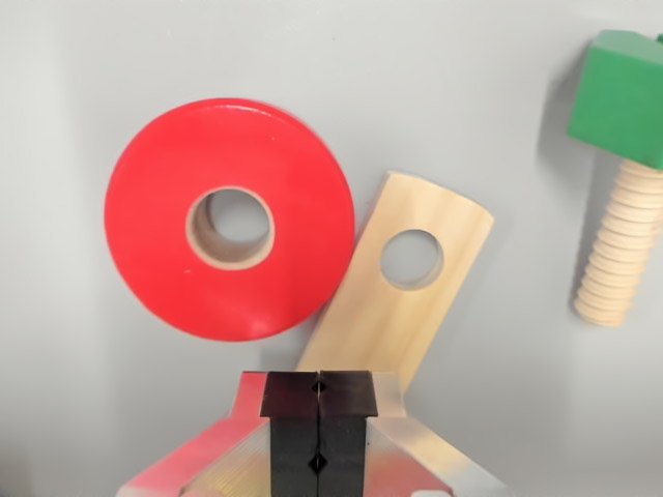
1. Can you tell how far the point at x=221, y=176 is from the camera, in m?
0.097
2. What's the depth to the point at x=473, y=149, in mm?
113
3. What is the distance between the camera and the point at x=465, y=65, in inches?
4.2
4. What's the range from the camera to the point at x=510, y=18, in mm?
105
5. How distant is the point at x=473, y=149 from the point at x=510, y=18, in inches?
1.0
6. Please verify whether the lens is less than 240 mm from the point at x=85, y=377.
Yep.
